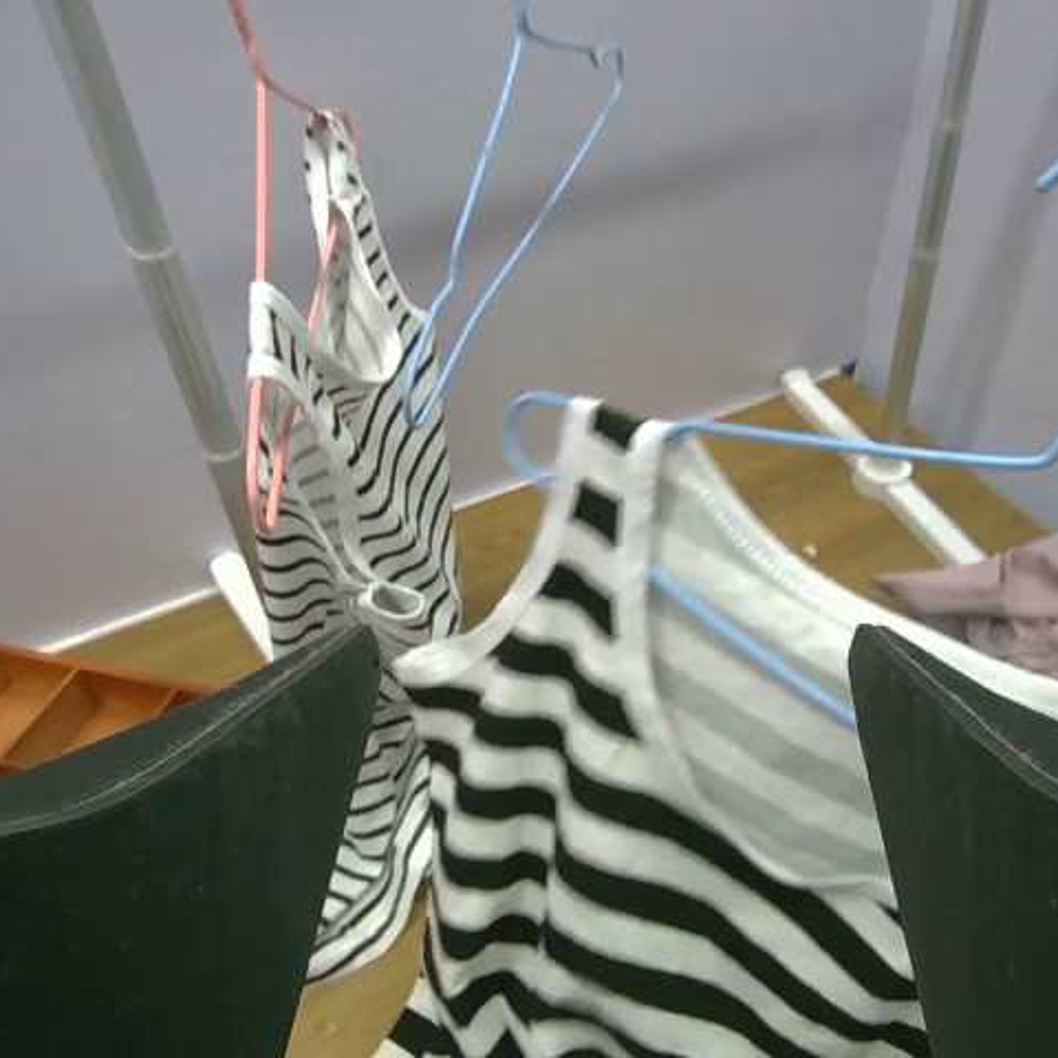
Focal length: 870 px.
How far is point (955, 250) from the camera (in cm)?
88.9
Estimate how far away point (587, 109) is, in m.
0.70
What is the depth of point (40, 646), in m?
0.72
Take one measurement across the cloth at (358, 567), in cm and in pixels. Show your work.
True size ≈ 52.4 cm
Edges: (315, 115), (395, 938)
Size in pixels = √((395 - 315)² + (938 - 115)²) = 827 px
